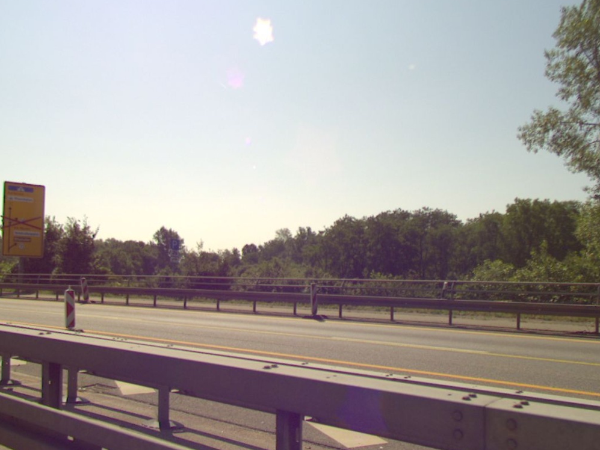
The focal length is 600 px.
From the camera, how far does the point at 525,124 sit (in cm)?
2450

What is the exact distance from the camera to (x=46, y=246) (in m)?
45.2

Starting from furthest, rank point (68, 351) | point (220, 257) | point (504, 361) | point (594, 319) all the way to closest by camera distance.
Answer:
point (220, 257) > point (594, 319) > point (68, 351) > point (504, 361)

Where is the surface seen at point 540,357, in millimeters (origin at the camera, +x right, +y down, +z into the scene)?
(4761, 2579, 12102)

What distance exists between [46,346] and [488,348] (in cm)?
1010

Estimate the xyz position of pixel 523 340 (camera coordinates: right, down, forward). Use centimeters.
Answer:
(535, 273, 1465)

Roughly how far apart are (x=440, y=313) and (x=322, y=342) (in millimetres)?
9064

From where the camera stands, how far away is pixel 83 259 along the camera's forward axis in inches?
1565

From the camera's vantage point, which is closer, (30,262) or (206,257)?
(206,257)

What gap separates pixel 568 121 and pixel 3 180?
35542 millimetres

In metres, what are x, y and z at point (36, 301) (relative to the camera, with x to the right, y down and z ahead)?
(-13.03, 3.69, 28.78)

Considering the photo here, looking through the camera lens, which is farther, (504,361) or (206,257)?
(206,257)

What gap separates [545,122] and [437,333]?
37.3 feet

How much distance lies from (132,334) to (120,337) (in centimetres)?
60

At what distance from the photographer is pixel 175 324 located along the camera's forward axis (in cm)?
1815

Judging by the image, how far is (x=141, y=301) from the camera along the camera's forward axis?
28481mm

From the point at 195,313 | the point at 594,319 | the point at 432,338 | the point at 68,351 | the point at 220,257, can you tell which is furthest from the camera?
the point at 220,257

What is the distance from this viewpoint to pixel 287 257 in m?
32.1

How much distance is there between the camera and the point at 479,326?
17907 millimetres

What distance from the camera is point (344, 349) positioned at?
13.3 meters

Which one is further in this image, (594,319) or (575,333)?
(594,319)

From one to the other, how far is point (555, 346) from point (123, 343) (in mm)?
10028

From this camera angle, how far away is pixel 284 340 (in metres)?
14.5
